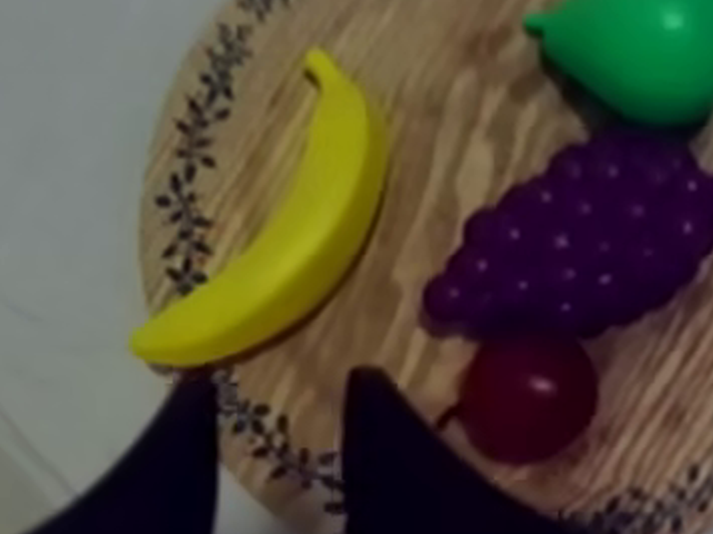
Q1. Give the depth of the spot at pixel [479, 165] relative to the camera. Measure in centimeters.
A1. Roughly 34.2 centimeters from the viewpoint.

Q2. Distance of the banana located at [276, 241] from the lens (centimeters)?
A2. 31.4 centimeters, roughly.

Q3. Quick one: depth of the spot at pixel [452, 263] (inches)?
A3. 12.0 inches.

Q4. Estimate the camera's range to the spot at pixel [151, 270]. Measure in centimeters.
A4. 35.4 centimeters from the camera.

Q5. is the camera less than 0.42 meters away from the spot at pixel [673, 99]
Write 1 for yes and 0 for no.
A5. 1

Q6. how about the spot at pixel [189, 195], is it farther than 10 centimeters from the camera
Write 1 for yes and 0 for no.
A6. 1

